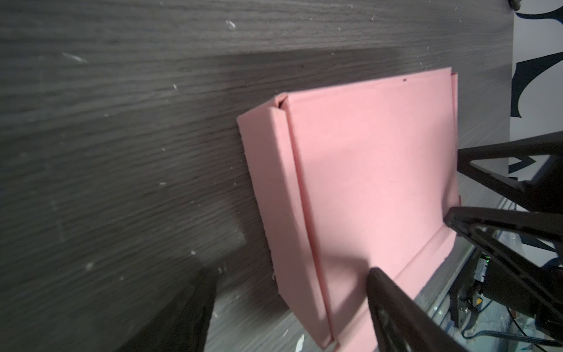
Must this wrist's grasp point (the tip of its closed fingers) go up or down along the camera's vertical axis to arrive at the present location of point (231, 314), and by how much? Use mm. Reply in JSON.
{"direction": "down", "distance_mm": 24}

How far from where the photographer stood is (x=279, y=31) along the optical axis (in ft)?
0.362

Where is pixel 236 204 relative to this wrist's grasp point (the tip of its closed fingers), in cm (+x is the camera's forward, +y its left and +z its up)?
(1.0, 2.7, 3.3)

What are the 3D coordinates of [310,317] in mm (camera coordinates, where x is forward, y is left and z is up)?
(91, -10, -64)

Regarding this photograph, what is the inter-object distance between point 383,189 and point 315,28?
0.326 feet

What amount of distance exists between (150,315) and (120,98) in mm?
86

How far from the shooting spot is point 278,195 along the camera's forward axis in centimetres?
8.1

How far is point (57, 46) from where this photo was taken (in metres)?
0.066

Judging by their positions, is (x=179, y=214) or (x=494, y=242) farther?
(x=494, y=242)

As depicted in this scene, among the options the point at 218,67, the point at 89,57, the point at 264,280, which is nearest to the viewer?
the point at 89,57

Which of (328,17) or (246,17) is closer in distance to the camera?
(246,17)

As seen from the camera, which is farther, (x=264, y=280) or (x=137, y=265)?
(x=264, y=280)

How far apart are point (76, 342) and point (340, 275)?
0.105 meters

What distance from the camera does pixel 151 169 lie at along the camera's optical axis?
8.3 centimetres

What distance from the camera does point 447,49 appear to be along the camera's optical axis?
22.9cm

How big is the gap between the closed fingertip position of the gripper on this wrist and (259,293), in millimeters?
33

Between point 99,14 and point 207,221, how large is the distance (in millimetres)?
85

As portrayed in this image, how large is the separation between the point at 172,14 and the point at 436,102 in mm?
152

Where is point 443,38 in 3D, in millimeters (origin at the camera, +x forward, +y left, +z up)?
(222, -175, 137)

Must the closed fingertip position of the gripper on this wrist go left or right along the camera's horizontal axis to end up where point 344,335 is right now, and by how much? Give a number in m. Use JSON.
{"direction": "right", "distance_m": 0.026}

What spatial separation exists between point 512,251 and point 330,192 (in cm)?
13.9

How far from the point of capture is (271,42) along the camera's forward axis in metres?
0.108

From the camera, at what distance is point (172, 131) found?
0.086 meters

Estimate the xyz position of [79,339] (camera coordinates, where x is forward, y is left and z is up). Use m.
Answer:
(0.074, 0.079, -0.061)

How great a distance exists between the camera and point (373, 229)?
9.6cm

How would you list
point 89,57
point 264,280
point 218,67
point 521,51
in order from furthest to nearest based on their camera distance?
point 521,51
point 264,280
point 218,67
point 89,57

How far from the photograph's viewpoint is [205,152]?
3.69 inches
